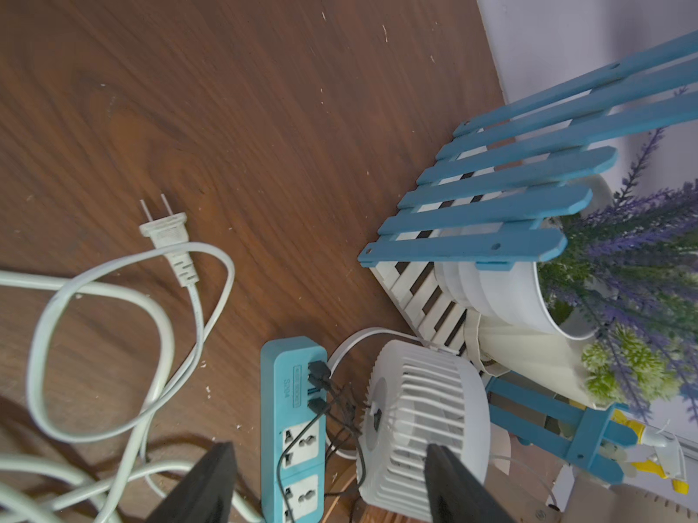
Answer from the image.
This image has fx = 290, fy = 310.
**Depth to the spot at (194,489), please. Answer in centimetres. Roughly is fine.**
6 cm

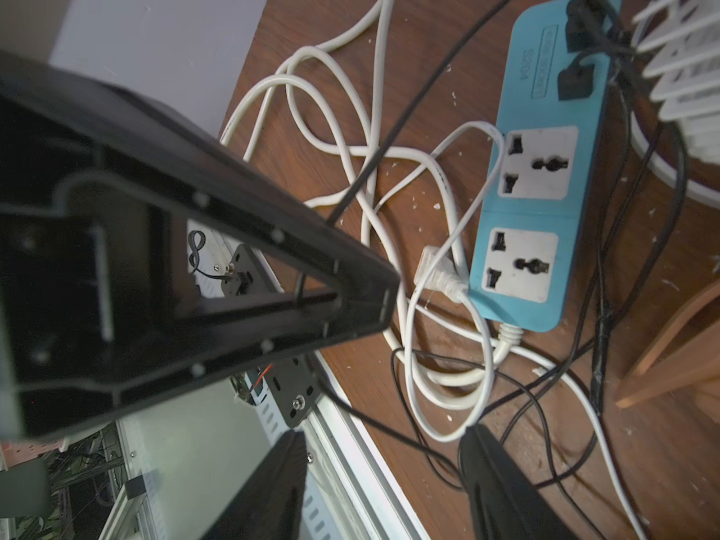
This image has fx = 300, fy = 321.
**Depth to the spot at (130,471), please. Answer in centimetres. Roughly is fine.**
61 cm

